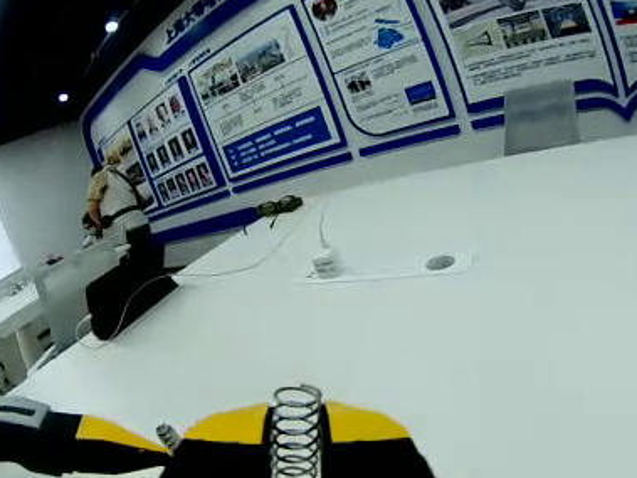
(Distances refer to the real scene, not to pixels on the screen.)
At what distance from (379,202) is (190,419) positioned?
674 mm

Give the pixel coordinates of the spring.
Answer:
[296, 455]

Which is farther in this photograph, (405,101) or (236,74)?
(236,74)

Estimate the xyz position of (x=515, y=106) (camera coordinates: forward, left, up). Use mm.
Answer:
(1446, -967, 637)

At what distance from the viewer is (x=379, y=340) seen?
0.350 meters

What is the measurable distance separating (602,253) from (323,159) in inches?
89.78

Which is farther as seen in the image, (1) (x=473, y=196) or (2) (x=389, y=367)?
(1) (x=473, y=196)

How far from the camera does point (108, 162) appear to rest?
390.8cm

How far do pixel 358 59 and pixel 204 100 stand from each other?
1.429 metres

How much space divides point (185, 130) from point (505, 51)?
105.86 inches

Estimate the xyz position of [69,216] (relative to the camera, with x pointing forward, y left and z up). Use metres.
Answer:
(3.800, 3.252, 0.299)

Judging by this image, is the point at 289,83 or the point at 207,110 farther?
the point at 207,110

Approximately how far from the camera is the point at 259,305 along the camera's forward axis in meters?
0.534

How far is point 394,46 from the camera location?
1.880m

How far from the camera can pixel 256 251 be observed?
82.4 cm

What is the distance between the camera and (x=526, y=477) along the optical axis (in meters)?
0.150

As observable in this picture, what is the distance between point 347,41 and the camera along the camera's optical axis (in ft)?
6.545

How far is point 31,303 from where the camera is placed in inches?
57.26
